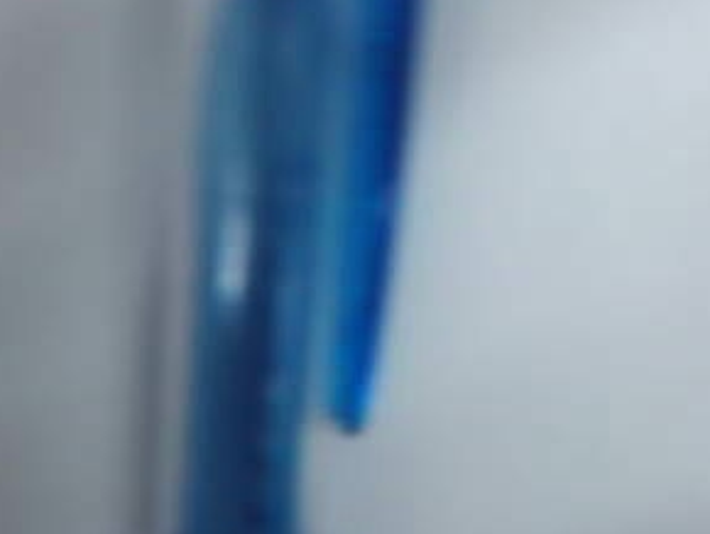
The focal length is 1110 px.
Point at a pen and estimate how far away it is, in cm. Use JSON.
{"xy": [304, 79], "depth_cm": 7.8}
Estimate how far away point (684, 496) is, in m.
0.094
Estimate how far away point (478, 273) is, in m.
0.087
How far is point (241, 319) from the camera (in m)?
0.083
